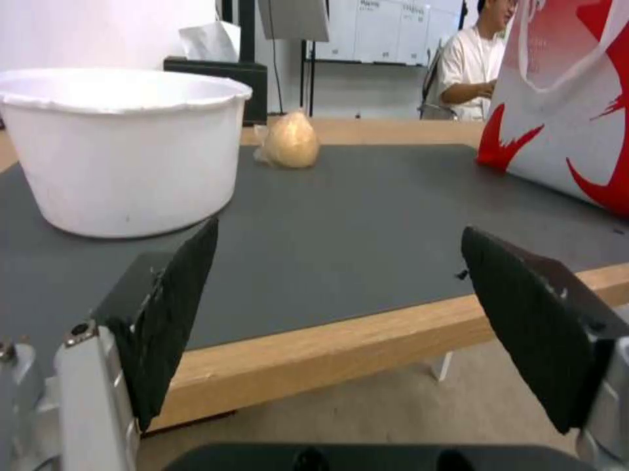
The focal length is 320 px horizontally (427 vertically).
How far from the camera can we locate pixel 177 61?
612 millimetres

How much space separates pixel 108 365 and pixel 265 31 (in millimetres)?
2137

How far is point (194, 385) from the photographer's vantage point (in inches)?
7.20

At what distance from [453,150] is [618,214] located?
0.933ft

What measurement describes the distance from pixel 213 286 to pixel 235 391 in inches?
2.94

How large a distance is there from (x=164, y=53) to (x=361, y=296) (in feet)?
2.223

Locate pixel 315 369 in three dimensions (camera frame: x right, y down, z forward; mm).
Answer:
(2, 65, 208)

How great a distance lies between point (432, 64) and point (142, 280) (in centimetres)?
244.4

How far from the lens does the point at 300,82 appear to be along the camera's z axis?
9.353 feet

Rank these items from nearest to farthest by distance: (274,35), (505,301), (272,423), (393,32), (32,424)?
(32,424) → (505,301) → (272,423) → (274,35) → (393,32)

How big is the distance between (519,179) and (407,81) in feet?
9.903

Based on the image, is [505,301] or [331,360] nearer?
[505,301]

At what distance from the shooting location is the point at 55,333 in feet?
0.640

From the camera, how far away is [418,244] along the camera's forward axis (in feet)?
1.062

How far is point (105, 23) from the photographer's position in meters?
0.653

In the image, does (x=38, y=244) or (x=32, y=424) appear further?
(x=38, y=244)

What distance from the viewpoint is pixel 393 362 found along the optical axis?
0.231 metres

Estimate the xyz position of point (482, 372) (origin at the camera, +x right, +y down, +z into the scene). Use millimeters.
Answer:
(727, 434, 1347)

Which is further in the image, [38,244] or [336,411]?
[336,411]

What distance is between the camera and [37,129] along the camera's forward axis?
24.7 cm

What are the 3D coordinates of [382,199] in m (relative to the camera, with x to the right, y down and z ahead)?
(0.091, -0.037, 0.411)

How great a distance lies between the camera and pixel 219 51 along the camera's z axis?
66.0cm

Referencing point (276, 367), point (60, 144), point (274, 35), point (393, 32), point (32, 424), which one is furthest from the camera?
point (393, 32)
